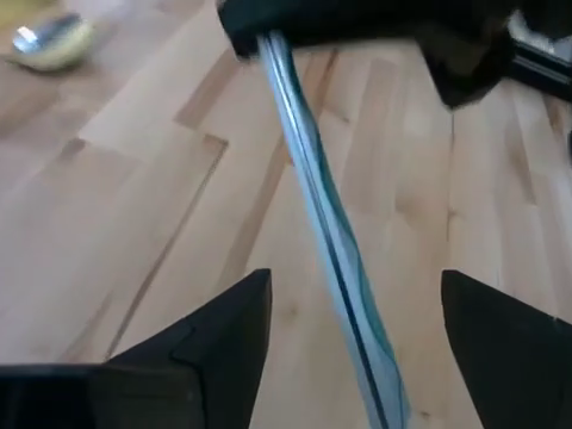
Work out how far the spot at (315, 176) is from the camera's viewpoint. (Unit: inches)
about 4.0 inches

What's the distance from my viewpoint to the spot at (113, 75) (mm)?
about 300 millimeters

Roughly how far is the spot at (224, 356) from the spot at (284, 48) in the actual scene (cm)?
about 8.7 centimeters

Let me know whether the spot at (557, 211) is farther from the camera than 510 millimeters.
nope

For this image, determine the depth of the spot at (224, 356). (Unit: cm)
about 6.8 centimeters

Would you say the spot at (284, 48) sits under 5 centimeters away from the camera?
nope

